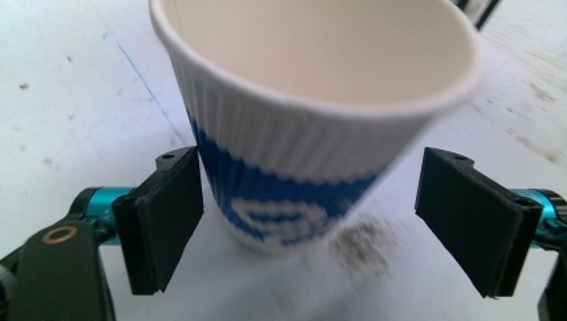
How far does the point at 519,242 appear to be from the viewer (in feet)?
0.21

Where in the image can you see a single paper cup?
[301, 134]

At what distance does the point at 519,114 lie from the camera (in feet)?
0.67

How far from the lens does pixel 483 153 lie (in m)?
0.18

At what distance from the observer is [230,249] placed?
12.4cm

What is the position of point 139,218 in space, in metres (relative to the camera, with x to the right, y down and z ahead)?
(-0.032, 0.013, 0.065)

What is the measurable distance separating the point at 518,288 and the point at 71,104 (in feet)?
0.80

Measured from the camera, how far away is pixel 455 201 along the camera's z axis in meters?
0.08

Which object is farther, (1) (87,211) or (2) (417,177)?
(2) (417,177)

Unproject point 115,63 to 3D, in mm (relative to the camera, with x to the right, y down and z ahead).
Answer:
(-114, -65, 195)

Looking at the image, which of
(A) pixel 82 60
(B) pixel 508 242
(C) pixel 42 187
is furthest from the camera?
(A) pixel 82 60

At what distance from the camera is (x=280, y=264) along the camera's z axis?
0.400ft

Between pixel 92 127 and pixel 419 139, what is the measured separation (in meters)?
0.19

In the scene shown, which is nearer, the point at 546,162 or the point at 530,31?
the point at 546,162

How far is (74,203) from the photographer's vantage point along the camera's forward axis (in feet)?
0.24

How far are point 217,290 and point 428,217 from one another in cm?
8.3

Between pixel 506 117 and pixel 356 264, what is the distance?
163mm

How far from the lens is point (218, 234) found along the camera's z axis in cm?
12.7
